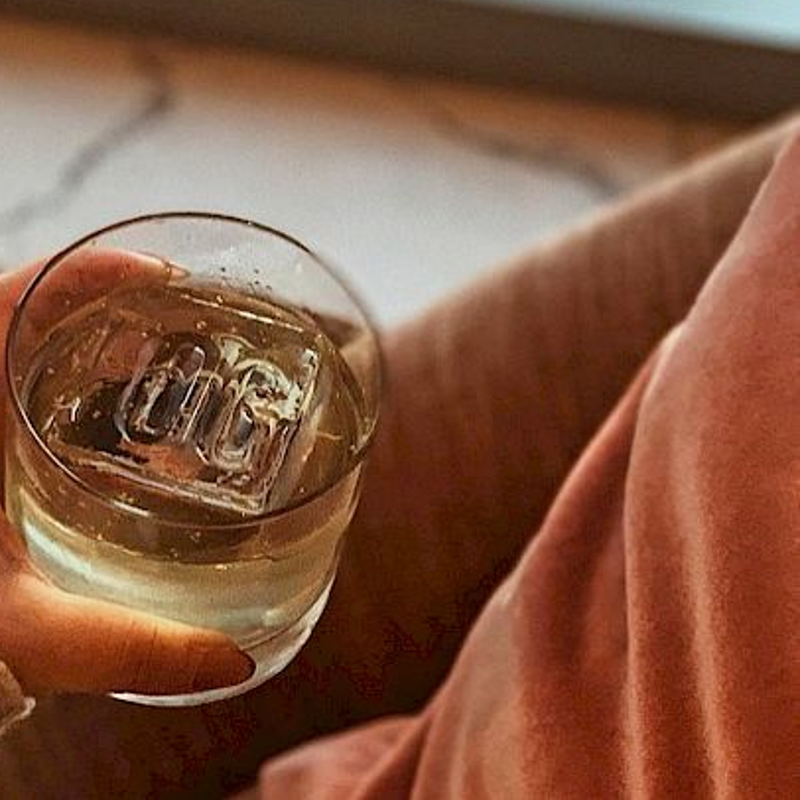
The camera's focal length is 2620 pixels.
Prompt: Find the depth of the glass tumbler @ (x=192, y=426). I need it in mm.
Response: Roughly 580 mm

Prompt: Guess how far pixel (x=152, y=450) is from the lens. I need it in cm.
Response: Roughly 57.1 cm

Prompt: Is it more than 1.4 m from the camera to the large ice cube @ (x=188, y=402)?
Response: No

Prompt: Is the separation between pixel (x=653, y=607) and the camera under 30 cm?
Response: No

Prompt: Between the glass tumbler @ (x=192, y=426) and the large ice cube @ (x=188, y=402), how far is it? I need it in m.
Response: Roughly 0.006 m

